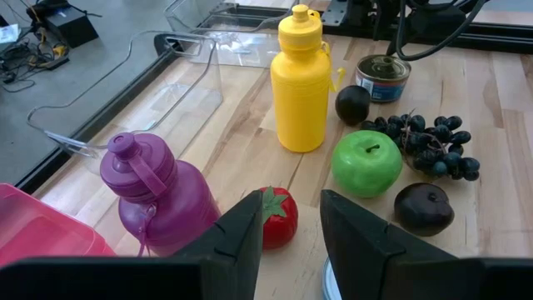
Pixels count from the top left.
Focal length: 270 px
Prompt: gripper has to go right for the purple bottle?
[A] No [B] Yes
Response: [A] No

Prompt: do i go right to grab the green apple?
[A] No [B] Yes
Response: [B] Yes

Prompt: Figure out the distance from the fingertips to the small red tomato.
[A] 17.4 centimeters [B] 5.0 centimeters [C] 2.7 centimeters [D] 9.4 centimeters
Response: [A] 17.4 centimeters

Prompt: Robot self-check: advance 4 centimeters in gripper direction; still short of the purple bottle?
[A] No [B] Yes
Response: [B] Yes

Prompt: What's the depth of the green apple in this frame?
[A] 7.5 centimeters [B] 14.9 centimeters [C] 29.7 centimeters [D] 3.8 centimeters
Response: [C] 29.7 centimeters

